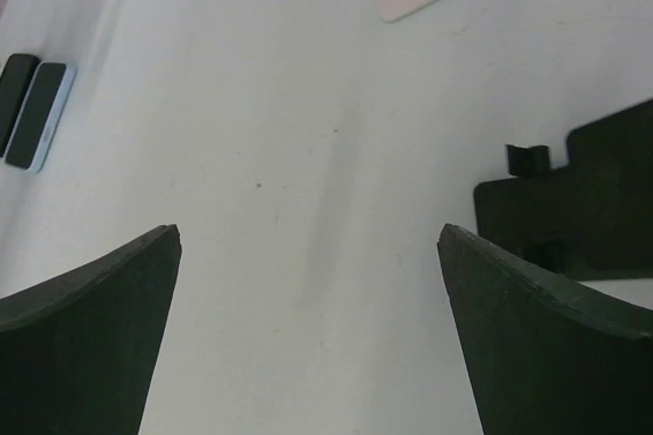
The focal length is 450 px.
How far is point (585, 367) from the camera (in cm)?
7.0
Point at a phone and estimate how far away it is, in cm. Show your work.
Location: (51, 82)
Edges: (21, 167), (58, 63)
Apparent size = sqrt((58 - 21)^2 + (167 - 63)^2) = 110 px
True size: about 14.3 cm
Distance = focal length * true size / apparent size = 450 * 14.3 / 110 = 58.5 cm
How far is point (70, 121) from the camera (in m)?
0.56
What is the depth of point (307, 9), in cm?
42.6
